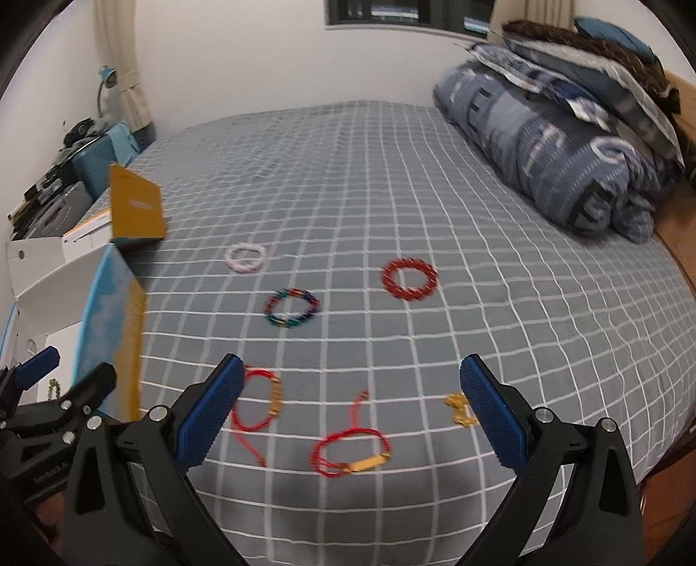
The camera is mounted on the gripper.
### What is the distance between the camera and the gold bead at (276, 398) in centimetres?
24.2 centimeters

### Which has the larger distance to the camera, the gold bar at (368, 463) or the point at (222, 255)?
The point at (222, 255)

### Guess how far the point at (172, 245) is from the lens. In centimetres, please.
43.0 centimeters

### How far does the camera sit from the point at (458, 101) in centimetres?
71.6 centimeters

